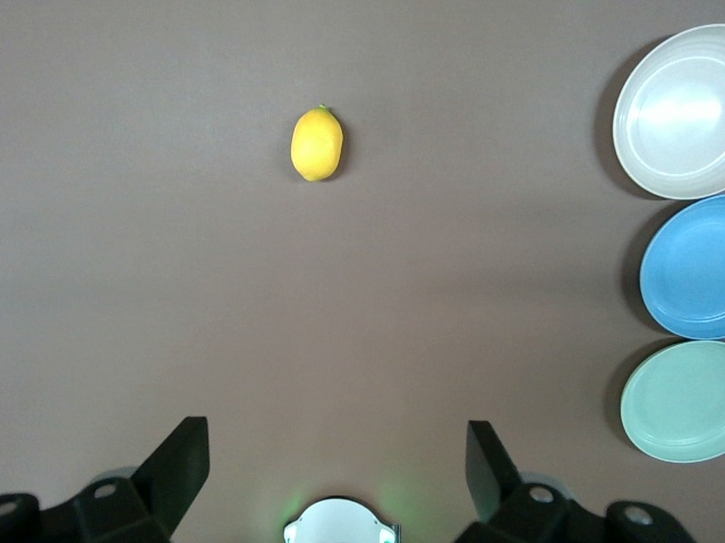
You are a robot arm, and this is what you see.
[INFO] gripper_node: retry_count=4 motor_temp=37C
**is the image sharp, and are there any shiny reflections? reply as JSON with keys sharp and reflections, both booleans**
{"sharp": true, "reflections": true}

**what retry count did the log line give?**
The retry count was 4.

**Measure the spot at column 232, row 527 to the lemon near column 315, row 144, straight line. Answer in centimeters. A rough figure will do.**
about 66 centimetres

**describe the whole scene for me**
A plain grey-brown surface is seen from above, with a yellow lemon in the upper middle. Three round dishes, white, blue and pale green, run down the right edge and are partly cut off. Two black gripper fingers and a white rounded part show along the bottom.

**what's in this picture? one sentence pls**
A wrist camera view of a lemon and three coloured dishes on a plain surface, with black gripper fingers at the bottom.

